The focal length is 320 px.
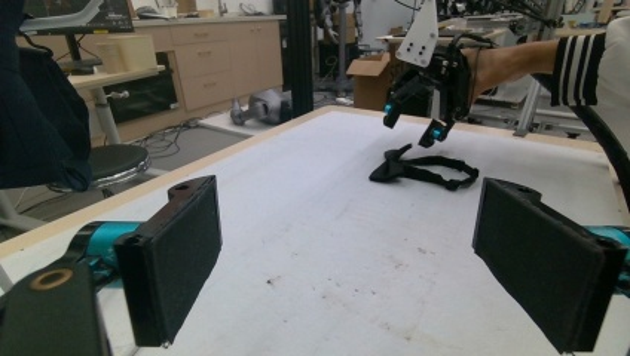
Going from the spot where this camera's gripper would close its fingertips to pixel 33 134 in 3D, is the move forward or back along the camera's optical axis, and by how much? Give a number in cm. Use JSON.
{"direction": "forward", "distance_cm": 3.1}

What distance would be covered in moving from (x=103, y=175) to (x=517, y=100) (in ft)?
11.240

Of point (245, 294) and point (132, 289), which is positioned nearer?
point (132, 289)

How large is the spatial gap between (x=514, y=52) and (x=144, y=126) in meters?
2.789

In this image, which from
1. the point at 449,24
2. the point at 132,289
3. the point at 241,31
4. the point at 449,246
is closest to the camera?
the point at 132,289

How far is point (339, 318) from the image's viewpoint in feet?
0.804

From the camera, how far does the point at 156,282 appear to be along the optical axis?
0.208 ft

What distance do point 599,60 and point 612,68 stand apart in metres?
0.017

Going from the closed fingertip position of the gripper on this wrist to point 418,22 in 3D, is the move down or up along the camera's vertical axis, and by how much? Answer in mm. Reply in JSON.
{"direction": "up", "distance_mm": 198}

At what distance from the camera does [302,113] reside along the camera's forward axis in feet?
5.299

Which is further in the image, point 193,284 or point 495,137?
point 495,137

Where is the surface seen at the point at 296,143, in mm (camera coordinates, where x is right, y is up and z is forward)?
(-33, 62, 575)

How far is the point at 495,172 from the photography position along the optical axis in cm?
45.3

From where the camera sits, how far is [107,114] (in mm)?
1755

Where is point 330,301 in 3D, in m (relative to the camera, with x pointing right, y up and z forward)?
(0.012, -0.100, 0.260)

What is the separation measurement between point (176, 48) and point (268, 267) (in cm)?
289.5

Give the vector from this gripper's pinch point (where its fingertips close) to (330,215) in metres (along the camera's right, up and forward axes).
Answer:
(0.008, -0.036, 0.255)

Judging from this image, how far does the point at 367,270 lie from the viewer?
288 mm

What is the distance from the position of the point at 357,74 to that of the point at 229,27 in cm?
148.9

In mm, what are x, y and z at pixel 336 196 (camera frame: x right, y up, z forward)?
(27, -23, 406)

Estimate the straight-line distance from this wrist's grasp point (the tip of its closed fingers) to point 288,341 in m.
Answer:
0.162

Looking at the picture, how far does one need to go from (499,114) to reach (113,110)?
3138 millimetres

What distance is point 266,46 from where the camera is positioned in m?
3.479

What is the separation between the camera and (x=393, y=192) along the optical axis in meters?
0.411

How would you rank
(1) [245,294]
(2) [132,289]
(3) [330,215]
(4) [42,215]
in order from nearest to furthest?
(2) [132,289] < (1) [245,294] < (3) [330,215] < (4) [42,215]

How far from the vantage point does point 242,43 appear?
3.227m

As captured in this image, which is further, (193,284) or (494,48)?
(494,48)
